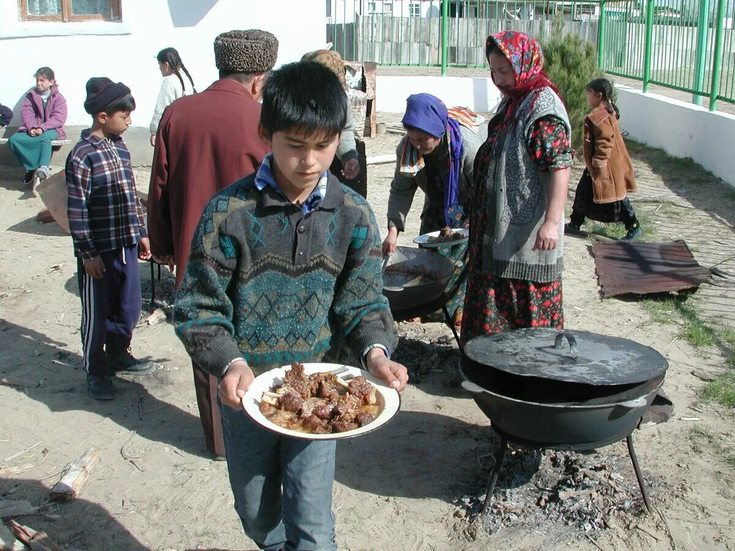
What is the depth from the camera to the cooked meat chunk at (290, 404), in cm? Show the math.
Edge pixels: (278, 402), (303, 402)
Actual span parallel to the image plane ≈ 6.8 cm
Span in pixels = 303 − 278 = 25 px
Focal length ≈ 760 px
Depth = focal length × actual span ÷ span in pixels = 760 × 6.8 ÷ 25 = 206.7 cm
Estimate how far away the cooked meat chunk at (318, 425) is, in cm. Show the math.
Edge pixels: (302, 427), (330, 427)
Actual span parallel to the image plane ≈ 7.9 cm
Span in pixels = 330 − 302 = 28 px
Depth = focal length × actual span ÷ span in pixels = 760 × 7.9 ÷ 28 = 214.4 cm
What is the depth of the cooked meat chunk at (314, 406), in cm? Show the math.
Edge pixels: (300, 414), (326, 401)
Actual span parallel to the image plane ≈ 8.1 cm
Span in pixels = √((326 − 300)² + (414 − 401)²) = 29 px
Depth = focal length × actual span ÷ span in pixels = 760 × 8.1 ÷ 29 = 212.3 cm
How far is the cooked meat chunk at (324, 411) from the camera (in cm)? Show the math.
Edge pixels: (311, 412), (333, 412)
Actual span parallel to the image plane ≈ 6.1 cm
Span in pixels = 333 − 311 = 22 px
Depth = focal length × actual span ÷ span in pixels = 760 × 6.1 ÷ 22 = 210.7 cm
